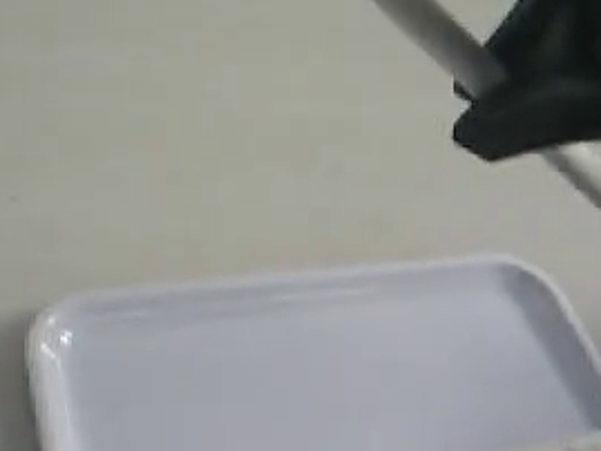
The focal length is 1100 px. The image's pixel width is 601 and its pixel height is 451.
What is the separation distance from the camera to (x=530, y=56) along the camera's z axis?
304 mm

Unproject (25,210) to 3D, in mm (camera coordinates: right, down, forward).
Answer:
(-131, -7, 520)

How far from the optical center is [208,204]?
549mm

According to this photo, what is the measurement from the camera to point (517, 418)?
492 millimetres

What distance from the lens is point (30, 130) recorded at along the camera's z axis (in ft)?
1.838

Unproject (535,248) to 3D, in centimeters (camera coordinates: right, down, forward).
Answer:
(12.2, 1.2, 57.4)

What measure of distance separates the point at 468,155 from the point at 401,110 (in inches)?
1.88

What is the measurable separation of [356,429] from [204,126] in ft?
0.657

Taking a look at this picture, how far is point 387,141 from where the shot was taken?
610 mm

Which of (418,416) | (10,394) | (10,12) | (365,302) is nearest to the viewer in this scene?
(10,394)

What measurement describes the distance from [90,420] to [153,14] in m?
0.290

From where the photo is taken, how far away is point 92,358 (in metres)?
0.466

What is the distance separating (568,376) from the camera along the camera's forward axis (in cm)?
51.6

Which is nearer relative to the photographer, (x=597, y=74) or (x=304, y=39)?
(x=597, y=74)

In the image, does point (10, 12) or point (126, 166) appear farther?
point (10, 12)

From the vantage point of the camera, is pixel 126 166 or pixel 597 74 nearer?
pixel 597 74

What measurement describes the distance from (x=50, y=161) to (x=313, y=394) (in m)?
0.181

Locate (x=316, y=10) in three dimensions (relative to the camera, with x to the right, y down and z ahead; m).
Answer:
(0.009, -0.133, 0.686)

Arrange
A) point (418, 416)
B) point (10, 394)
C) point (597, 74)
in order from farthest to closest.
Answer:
point (418, 416) → point (10, 394) → point (597, 74)

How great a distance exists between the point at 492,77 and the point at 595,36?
0.030 meters

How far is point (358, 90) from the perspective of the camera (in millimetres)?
639

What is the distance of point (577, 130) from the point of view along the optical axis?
310 millimetres

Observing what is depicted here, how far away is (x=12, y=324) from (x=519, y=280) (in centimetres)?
24.7
